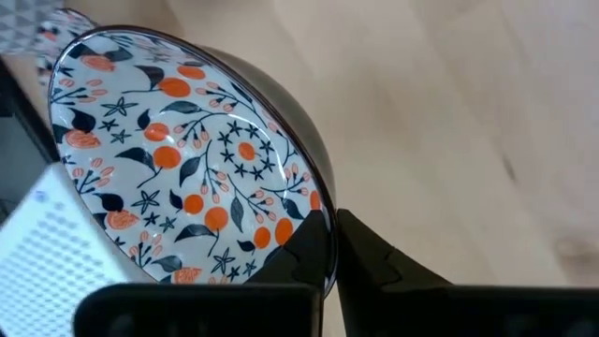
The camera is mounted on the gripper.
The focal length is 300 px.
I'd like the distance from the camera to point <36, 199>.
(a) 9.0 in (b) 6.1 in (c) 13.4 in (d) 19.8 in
a
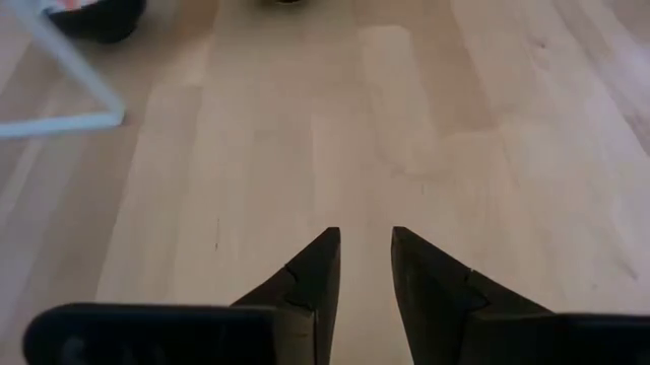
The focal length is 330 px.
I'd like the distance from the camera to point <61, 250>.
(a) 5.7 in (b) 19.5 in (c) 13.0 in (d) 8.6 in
d
